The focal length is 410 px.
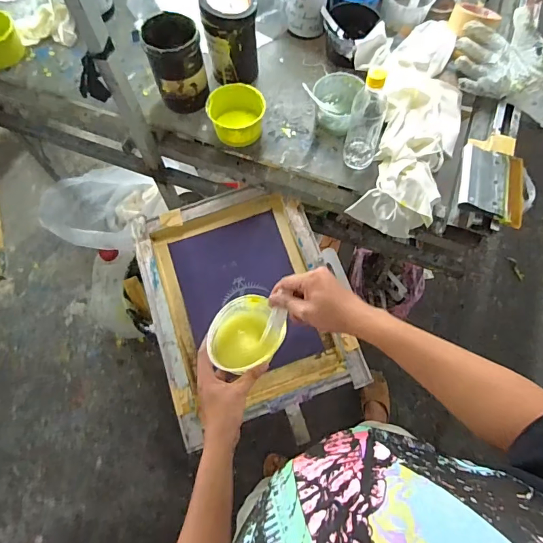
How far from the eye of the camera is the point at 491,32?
83.5 cm

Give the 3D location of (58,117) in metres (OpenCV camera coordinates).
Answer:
(-0.509, -0.371, 1.005)

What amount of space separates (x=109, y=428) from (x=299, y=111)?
4.196 feet

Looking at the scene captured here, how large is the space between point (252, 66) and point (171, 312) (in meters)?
0.565

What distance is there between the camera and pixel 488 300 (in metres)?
1.583

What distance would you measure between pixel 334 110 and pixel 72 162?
1.491m

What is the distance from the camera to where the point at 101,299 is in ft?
4.366

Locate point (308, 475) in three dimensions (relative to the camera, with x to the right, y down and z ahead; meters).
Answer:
(0.040, 0.218, 0.439)

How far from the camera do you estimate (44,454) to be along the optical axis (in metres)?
1.503

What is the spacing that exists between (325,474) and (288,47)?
0.943 m

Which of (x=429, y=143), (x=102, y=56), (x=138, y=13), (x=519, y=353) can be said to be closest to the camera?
(x=102, y=56)

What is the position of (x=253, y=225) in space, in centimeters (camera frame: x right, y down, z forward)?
(-4.0, -10.6, 94.5)

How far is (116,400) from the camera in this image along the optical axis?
154.8 centimetres

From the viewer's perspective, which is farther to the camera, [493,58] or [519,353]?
[519,353]

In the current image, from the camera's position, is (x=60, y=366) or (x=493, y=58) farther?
(x=60, y=366)

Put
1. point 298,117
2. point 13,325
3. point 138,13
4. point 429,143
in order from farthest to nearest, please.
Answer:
point 13,325 → point 138,13 → point 298,117 → point 429,143

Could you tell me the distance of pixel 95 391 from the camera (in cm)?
155.2

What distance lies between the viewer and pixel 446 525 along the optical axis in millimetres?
265

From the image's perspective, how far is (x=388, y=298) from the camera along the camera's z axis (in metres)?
1.371

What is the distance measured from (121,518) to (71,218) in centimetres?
103.8

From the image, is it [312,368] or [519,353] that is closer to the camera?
[312,368]

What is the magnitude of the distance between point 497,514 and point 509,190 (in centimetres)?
66.2

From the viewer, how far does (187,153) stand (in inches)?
36.76
